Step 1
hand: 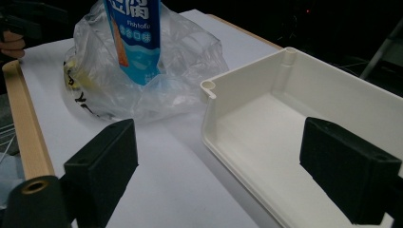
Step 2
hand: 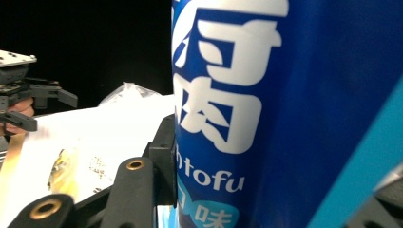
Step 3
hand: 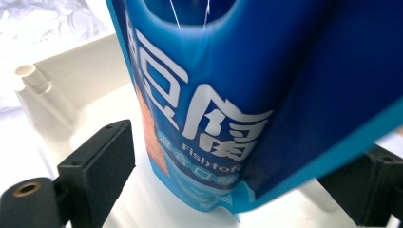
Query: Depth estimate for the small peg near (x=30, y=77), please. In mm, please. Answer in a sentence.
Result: The depth of the small peg near (x=30, y=77) is 191 mm.
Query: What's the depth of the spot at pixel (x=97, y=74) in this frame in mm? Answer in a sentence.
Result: In camera coordinates, the spot at pixel (x=97, y=74) has a depth of 249 mm.
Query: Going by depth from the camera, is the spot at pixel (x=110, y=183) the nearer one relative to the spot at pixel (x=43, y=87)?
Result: Yep.
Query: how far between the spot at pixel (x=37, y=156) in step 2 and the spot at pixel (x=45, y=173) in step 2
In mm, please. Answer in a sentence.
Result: The direct distance between the spot at pixel (x=37, y=156) in step 2 and the spot at pixel (x=45, y=173) in step 2 works out to 50 mm.
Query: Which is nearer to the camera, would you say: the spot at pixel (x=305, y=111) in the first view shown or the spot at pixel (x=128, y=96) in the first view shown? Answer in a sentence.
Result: Depth-wise, of the spot at pixel (x=305, y=111) in the first view shown and the spot at pixel (x=128, y=96) in the first view shown, the nearer is the spot at pixel (x=128, y=96) in the first view shown.
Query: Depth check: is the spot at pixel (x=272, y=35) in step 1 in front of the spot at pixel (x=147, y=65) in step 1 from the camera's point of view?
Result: Nope.
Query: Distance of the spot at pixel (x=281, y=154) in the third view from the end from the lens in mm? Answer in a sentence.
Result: The spot at pixel (x=281, y=154) in the third view from the end appears at a camera distance of 286 mm.
